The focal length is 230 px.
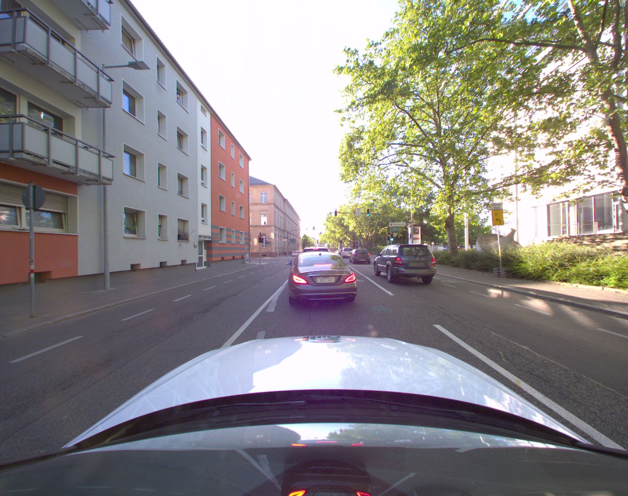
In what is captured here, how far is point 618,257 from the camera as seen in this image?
24.6ft

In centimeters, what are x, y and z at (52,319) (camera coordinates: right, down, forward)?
(-630, 171, 558)

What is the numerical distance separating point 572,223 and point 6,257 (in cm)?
3092

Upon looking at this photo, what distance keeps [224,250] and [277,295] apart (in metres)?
14.5

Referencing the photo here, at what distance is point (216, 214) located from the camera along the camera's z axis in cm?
1920

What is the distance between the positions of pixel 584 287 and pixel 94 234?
17.3 metres

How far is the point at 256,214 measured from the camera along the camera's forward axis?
147 ft

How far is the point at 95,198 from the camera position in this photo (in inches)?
350

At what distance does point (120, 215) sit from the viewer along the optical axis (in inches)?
394

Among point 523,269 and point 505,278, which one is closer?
point 523,269

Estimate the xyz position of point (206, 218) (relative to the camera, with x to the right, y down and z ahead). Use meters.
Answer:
(-8.42, -2.08, 17.71)

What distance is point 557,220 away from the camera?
22606mm

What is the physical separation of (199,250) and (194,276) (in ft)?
13.9

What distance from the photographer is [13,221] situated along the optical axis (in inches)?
270

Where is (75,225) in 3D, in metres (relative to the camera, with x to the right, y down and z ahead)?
(-8.56, -0.75, 8.29)

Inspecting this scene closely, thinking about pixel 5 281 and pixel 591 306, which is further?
pixel 5 281

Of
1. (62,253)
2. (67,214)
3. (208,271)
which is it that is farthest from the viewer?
(208,271)

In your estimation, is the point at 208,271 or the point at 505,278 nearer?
the point at 505,278

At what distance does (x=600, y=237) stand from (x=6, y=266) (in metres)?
26.9

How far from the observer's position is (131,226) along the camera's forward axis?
37.3ft

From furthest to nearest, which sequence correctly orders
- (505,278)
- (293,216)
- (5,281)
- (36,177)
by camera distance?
(293,216), (505,278), (36,177), (5,281)

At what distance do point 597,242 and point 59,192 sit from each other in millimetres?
26181

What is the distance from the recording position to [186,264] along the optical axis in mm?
15134
